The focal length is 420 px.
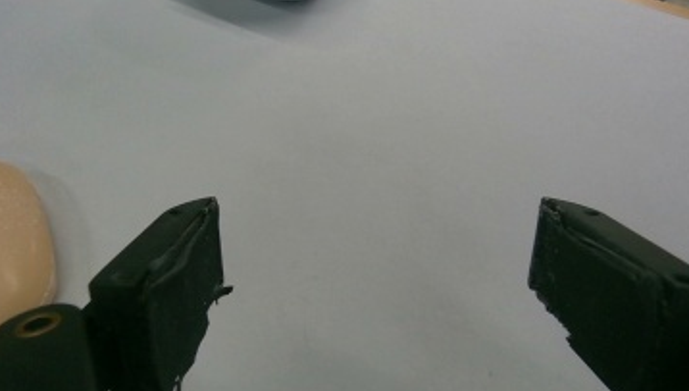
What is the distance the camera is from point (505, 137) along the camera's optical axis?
0.801ft

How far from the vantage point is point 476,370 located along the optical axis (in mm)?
172

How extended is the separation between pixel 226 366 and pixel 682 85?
0.326 m

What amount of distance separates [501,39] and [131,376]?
304 mm

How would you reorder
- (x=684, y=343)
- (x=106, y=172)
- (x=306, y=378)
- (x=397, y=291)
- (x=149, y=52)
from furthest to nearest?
(x=149, y=52)
(x=106, y=172)
(x=397, y=291)
(x=306, y=378)
(x=684, y=343)

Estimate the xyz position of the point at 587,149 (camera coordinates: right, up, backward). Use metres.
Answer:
(0.141, 0.027, -0.242)

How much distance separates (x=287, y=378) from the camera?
0.544ft

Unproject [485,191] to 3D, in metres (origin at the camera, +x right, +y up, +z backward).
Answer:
(0.075, 0.002, -0.222)

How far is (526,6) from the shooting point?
0.319 meters

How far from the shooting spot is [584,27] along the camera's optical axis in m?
0.307

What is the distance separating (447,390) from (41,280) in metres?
0.169

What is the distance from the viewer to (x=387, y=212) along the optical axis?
0.211 meters

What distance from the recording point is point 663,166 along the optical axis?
23.8cm

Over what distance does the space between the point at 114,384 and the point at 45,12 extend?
0.321 meters

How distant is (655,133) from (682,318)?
0.239 m

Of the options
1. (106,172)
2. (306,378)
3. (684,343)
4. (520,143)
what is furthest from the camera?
(520,143)

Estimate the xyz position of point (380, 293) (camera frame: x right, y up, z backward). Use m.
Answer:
(0.016, -0.044, -0.188)

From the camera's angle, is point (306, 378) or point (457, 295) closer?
point (306, 378)

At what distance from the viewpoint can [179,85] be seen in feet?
0.832

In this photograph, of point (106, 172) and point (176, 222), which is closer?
point (176, 222)

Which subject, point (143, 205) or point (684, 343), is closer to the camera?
point (684, 343)

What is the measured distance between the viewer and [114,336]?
0.213ft

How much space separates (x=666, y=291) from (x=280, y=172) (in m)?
0.181
